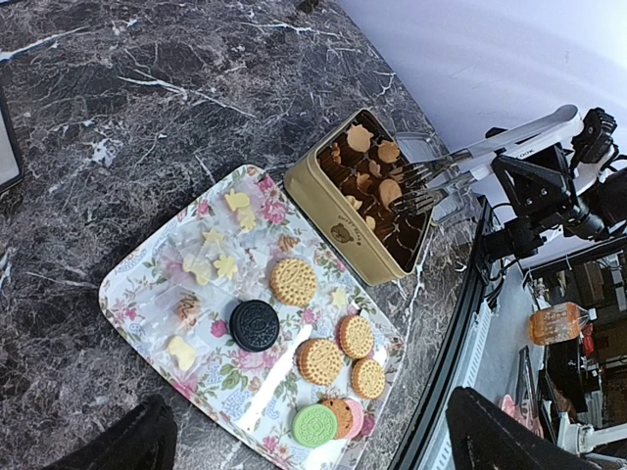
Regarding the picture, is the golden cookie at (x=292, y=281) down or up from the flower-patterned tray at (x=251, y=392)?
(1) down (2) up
2
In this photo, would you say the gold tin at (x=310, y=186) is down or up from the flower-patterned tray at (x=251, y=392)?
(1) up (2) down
1
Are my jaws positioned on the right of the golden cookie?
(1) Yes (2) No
1
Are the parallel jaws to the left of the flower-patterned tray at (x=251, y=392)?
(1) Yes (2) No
2
